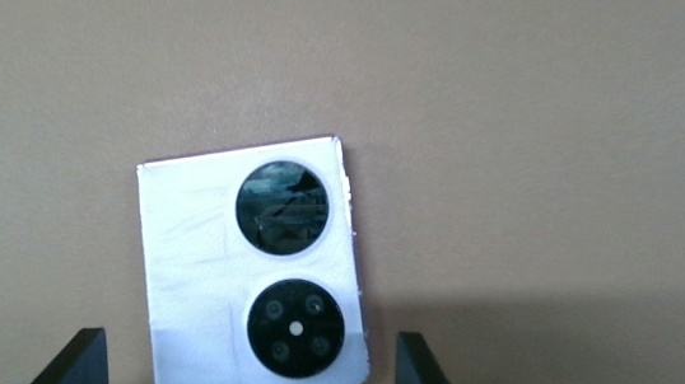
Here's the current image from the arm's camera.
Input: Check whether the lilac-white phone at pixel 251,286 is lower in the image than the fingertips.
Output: no
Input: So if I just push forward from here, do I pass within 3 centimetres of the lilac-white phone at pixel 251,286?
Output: yes
